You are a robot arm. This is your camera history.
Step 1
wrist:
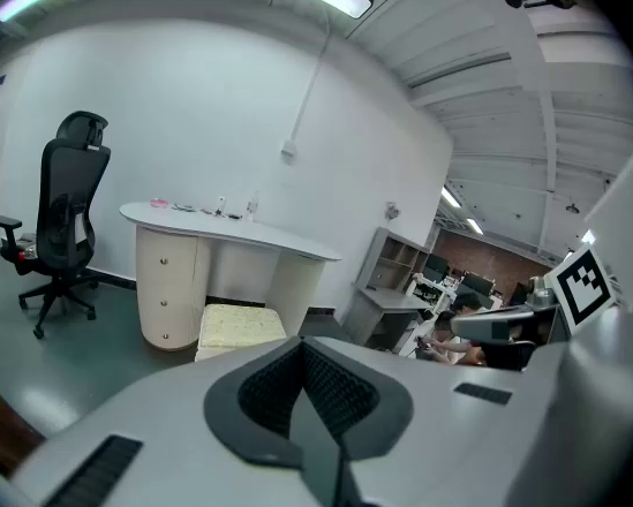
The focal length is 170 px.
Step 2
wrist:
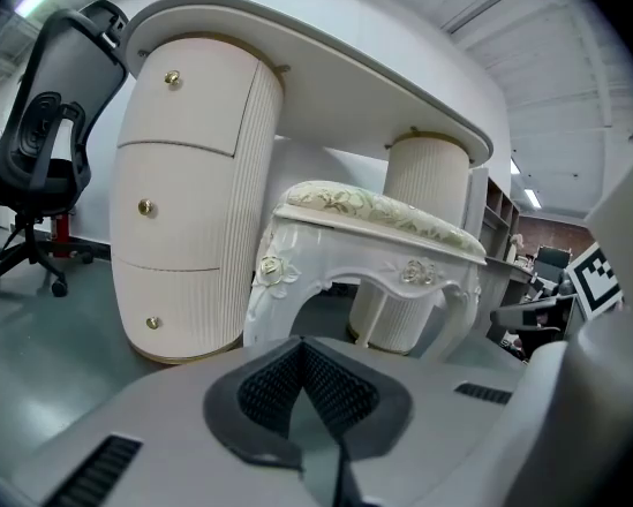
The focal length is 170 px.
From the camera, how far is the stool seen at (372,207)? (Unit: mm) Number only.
153
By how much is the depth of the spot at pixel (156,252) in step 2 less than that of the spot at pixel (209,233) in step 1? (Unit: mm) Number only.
360
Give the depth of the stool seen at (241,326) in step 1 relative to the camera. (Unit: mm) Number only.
617
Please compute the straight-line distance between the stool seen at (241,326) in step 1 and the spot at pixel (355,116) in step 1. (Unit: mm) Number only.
1647
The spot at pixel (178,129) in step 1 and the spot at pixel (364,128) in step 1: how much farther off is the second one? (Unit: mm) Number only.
525
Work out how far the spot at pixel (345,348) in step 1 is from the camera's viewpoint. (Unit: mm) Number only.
97
